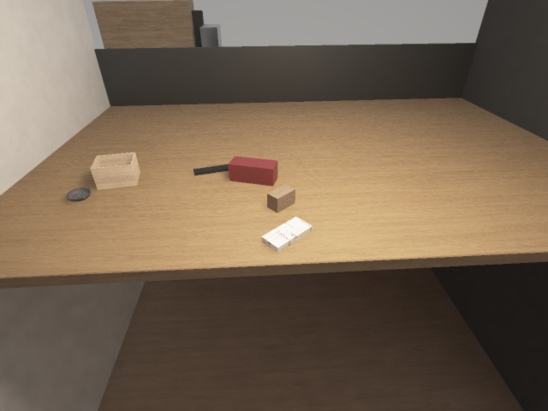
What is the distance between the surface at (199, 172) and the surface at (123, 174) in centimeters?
19

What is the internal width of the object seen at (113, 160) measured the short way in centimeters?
8

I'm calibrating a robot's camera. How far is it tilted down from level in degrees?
33

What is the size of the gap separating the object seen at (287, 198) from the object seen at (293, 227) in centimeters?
5

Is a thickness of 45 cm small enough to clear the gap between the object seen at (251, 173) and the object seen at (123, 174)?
no

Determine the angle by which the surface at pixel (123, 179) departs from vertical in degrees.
0

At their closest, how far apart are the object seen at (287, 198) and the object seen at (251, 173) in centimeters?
6

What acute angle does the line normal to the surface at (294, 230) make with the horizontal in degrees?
89

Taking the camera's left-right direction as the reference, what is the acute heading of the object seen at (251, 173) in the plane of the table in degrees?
15

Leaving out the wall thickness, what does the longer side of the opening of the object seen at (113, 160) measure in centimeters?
9

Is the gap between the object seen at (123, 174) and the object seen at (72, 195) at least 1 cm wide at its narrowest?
yes

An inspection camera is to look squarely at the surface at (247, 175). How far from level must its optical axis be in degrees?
0

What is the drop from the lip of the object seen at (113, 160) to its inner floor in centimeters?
6

